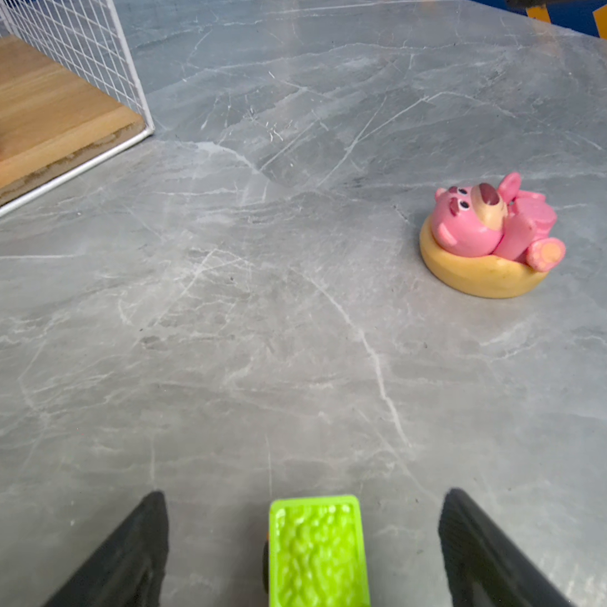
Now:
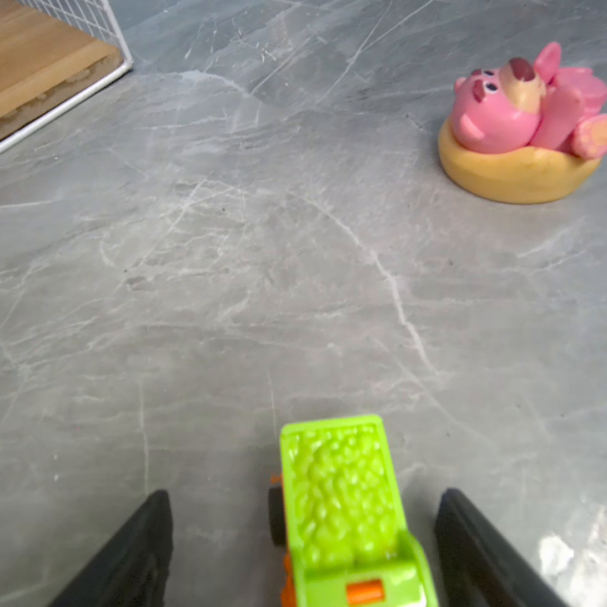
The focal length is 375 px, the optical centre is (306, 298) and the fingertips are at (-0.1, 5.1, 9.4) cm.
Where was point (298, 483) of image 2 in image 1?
[281, 555]
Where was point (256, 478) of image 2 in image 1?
[252, 533]
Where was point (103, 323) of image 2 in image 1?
[119, 378]
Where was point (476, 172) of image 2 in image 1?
[450, 270]
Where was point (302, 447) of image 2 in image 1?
[287, 521]
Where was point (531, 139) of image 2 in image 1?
[494, 249]
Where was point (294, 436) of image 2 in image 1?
[281, 510]
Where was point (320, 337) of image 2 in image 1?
[312, 406]
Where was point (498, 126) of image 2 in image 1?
[468, 236]
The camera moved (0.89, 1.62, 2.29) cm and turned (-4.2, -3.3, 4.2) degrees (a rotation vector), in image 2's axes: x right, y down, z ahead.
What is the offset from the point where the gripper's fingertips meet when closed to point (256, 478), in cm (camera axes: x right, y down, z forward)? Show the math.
Match in image 1: (252, 533)
Lens distortion: small
With the camera's turn undone = (252, 533) rotated by (4.2, 3.3, -4.2) degrees = (291, 498)
Parallax in x = 291 - 256 = 35 px
Pixels from centre = 291 - 306 = -15 px
Depth = (focal length * move right - pixels from centre * move ahead) / parallax = (375 * 0.89 - (-15) * 2.29) / 35 = (333.75 - (-34.35)) / 35 = 368.1 / 35 = 10.5 cm
Right of the camera: about -1.4 cm
Down from the camera: about 4.7 cm
From the fingertips = (right, down, depth) - fingertips = (-1.4, 4.7, 10.5) - (-0.1, 5.1, 9.4) = (-1.3, -0.4, 1.1) cm
Would closing now pinch that exact spot? maybe
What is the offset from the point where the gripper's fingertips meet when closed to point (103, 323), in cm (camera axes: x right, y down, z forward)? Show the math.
Match in image 1: (119, 378)
Lens distortion: small
With the camera's turn undone = (119, 378) rotated by (4.2, 3.3, -4.2) degrees = (153, 360)
Parallax in x = 153 - 103 = 50 px
Pixels from centre = 153 - 306 = -153 px
Depth = (focal length * move right - pixels from centre * move ahead) / parallax = (375 * 0.89 - (-153) * 2.29) / 50 = (333.75 - (-350.37)) / 50 = 684.12 / 50 = 13.7 cm
Right of the camera = (x - centre x) * depth / focal length = (103 - 306) * 13.7 / 375 = -7.4 cm
Down from the camera = (y - centre y) * depth / focal length = (323 - 298) * 13.7 / 375 = 0.9 cm
From the fingertips = (right, down, depth) - fingertips = (-7.4, 0.9, 13.7) - (-0.1, 5.1, 9.4) = (-7.3, -4.2, 4.3) cm
Would closing now pinch that exact spot? no
